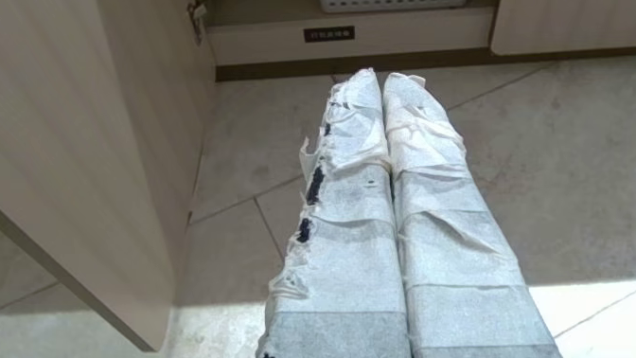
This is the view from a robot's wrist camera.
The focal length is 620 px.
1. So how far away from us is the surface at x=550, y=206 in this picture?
0.786 metres from the camera.
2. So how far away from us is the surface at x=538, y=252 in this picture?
0.759 metres from the camera.
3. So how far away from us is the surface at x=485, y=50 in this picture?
0.898 metres from the camera.
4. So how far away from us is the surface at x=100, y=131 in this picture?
0.540 metres from the camera.
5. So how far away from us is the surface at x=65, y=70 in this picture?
0.475 metres from the camera.
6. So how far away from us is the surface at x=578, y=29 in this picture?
0.817 metres from the camera.
